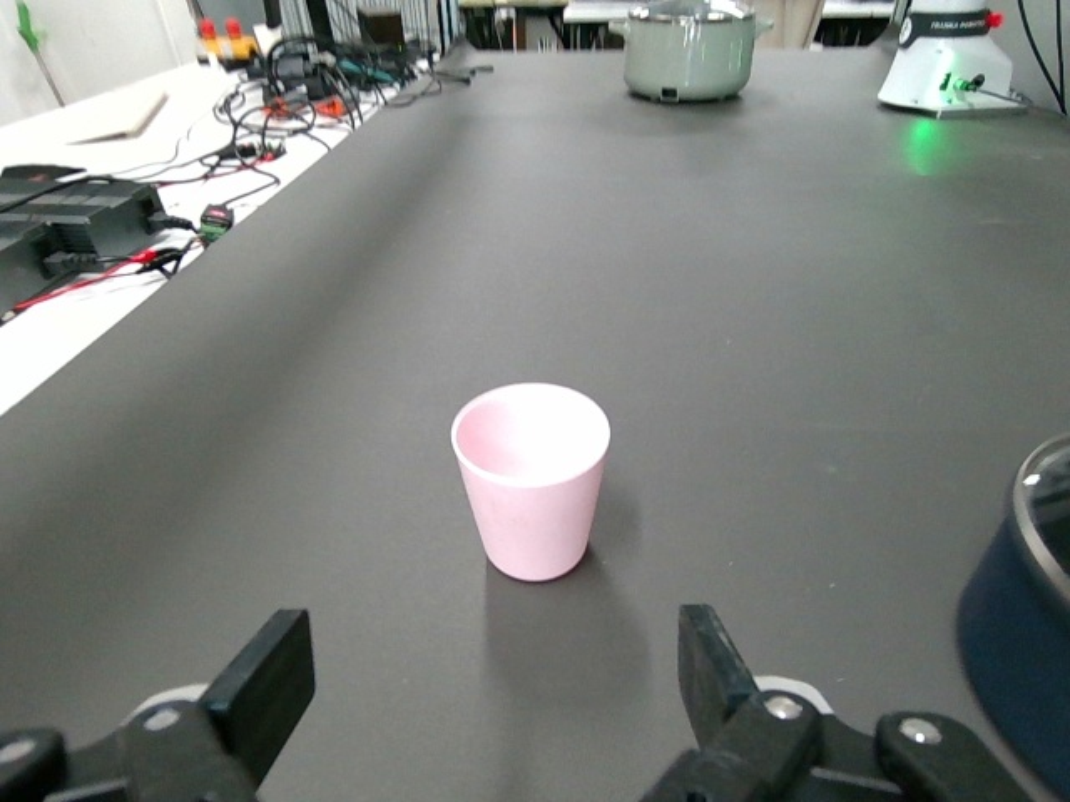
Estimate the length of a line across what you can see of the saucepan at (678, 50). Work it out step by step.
Actual span ≈ 23.3 cm
Opposite edges: (626, 50), (753, 50)
Span in pixels = 753 - 626 = 127 px
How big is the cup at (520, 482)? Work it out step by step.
Actual span ≈ 10.1 cm
Opposite edges: (502, 572), (541, 382)
Span in pixels = √((541 - 502)² + (572 - 382)²) = 194 px
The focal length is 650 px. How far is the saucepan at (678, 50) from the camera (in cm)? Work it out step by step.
Distance = focal length × actual span / span in pixels = 650 × 23.3 / 127 = 119.3 cm
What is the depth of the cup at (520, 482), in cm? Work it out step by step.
Distance = focal length × actual span / span in pixels = 650 × 10.1 / 194 = 33.8 cm
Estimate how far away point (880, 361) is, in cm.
49.5
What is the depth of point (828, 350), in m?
0.510
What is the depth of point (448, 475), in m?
0.407
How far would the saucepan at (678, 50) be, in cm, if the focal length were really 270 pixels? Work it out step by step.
Distance = focal length × actual span / span in pixels = 270 × 23.3 / 127 = 49.5 cm
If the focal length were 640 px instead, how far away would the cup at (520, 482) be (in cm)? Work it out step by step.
Distance = focal length × actual span / span in pixels = 640 × 10.1 / 194 = 33.3 cm
